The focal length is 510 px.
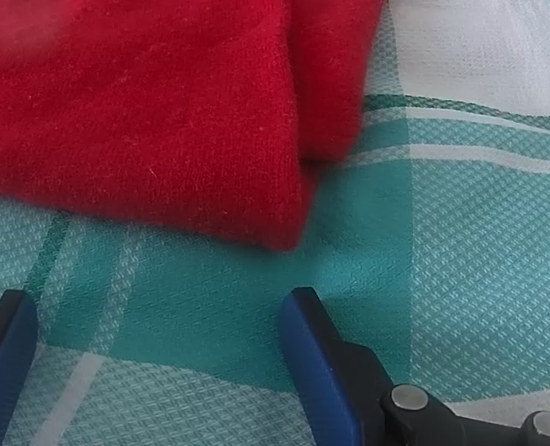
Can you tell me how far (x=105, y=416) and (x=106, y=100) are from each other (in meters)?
0.093

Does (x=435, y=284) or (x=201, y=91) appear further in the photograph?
(x=201, y=91)

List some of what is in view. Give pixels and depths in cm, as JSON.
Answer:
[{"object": "red knit sweater", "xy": [67, 67], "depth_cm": 15.2}]

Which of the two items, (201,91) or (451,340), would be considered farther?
(201,91)

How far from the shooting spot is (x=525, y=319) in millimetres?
109

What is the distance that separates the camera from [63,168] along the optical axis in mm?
128

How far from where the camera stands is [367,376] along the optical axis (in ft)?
0.288

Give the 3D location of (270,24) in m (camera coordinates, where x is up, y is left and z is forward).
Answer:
(0.066, 0.000, 0.162)

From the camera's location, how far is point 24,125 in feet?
0.439

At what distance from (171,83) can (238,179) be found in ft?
0.147

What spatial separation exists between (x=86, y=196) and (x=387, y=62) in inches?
4.43

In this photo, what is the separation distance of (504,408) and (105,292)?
97 mm

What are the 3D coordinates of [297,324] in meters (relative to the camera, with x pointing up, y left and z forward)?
(-0.021, -0.005, 0.104)

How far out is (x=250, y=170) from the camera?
12.8 centimetres

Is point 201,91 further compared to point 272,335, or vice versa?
point 201,91

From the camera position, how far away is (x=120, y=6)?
6.89 inches

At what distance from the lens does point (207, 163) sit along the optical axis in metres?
0.129

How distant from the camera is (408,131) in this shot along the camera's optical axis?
152mm
